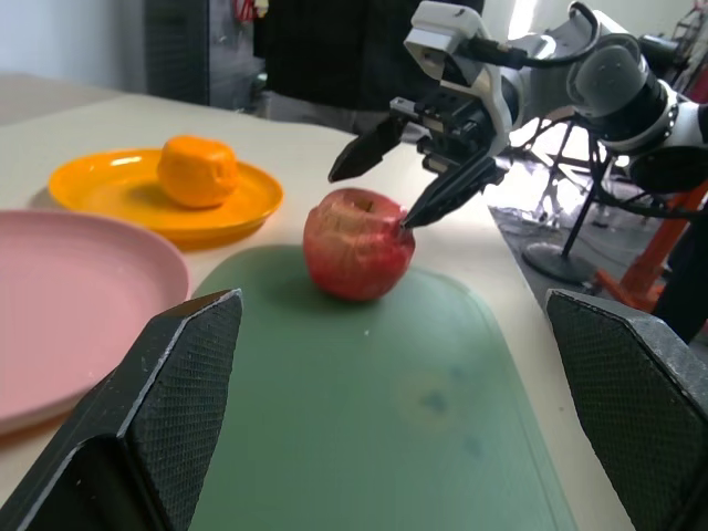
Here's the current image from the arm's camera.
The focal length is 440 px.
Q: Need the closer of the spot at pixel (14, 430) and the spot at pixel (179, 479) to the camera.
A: the spot at pixel (179, 479)
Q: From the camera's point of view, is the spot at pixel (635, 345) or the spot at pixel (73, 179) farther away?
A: the spot at pixel (73, 179)
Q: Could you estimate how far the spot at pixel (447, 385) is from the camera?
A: around 9.9 inches
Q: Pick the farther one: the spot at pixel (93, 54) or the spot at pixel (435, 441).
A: the spot at pixel (93, 54)
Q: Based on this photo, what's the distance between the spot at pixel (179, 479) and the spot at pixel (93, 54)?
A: around 44.7 inches
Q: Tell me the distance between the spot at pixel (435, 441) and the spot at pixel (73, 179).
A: around 14.3 inches
